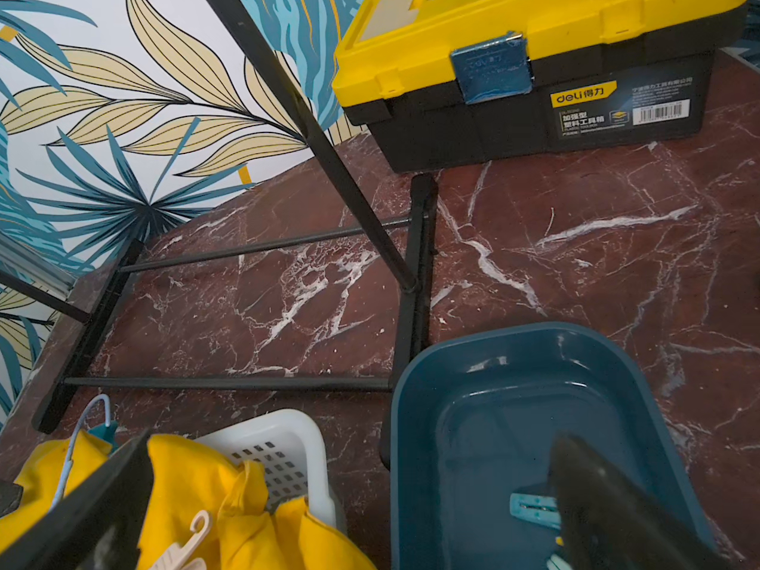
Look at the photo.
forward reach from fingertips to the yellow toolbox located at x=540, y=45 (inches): 13
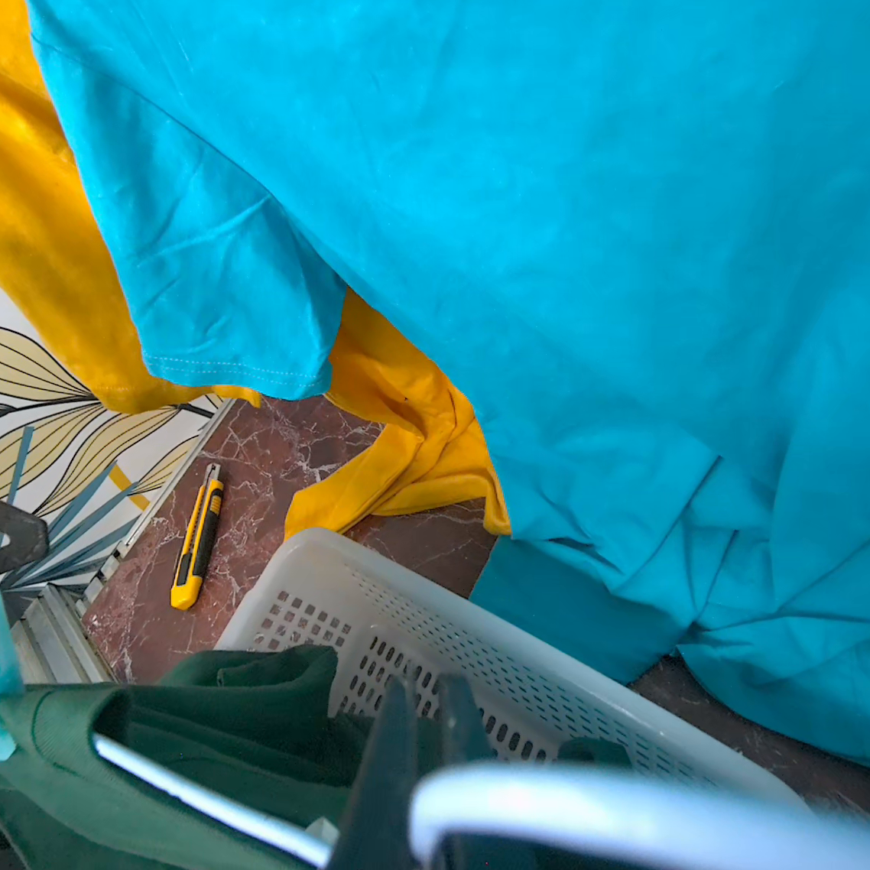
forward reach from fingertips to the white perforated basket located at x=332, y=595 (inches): 9
